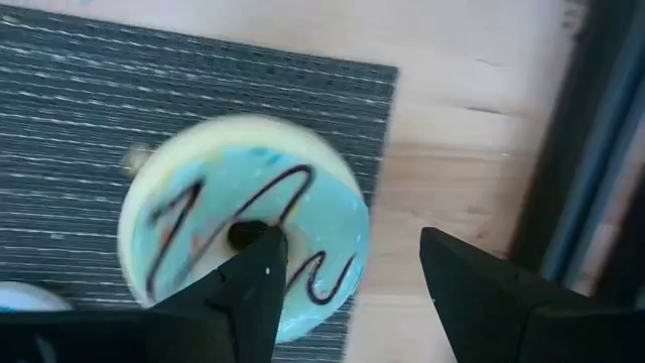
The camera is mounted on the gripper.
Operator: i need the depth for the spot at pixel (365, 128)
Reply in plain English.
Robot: The spot at pixel (365, 128) sits 0.126 m from the camera.
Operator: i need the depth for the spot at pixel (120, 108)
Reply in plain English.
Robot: The spot at pixel (120, 108) sits 0.116 m from the camera.
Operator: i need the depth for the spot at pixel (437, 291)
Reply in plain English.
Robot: The spot at pixel (437, 291) sits 0.094 m from the camera.
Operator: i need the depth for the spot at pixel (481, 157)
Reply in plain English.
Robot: The spot at pixel (481, 157) sits 0.135 m from the camera.
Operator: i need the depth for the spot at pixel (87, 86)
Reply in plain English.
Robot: The spot at pixel (87, 86) sits 0.113 m from the camera.
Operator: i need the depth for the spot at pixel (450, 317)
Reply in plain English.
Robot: The spot at pixel (450, 317) sits 0.088 m from the camera.
